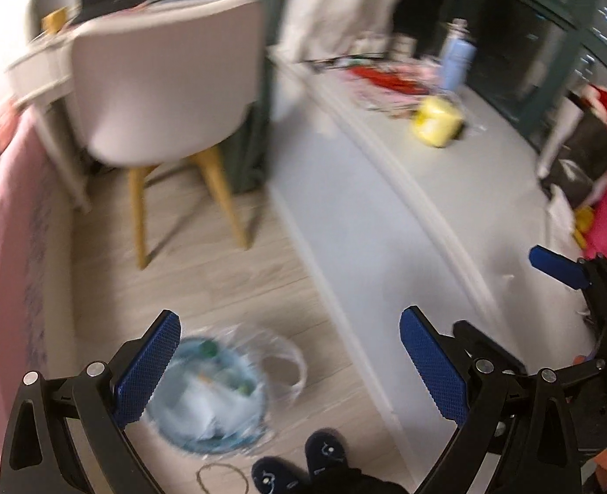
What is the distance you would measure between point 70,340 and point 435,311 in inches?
40.11

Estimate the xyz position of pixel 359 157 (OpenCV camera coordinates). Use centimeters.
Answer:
(11.4, -17.9, 51.7)

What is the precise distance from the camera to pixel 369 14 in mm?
501

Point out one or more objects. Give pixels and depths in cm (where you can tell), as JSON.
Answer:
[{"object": "white chair", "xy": [169, 81], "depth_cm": 34.7}, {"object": "thin ring", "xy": [222, 484]}, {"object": "small blue trash bin", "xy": [208, 393], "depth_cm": 47.1}, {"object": "grey window ledge", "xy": [445, 197]}, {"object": "blue bottle", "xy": [458, 59], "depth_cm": 47.6}]

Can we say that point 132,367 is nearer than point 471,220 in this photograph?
Yes

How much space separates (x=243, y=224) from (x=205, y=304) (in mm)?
344

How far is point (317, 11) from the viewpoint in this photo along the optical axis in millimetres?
453

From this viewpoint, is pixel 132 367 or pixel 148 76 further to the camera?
pixel 148 76

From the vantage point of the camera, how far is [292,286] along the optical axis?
3.004 ft

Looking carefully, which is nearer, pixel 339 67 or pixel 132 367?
pixel 132 367

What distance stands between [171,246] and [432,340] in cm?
96.9

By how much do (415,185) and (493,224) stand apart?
168 mm

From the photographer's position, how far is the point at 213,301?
0.833 meters

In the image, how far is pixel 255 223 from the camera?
3.338 feet

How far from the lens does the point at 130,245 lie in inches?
33.88

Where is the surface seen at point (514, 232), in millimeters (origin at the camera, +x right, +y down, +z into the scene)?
(393, -20, 387)

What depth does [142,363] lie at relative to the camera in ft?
0.235

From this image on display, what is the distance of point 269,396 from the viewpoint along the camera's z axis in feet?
1.492
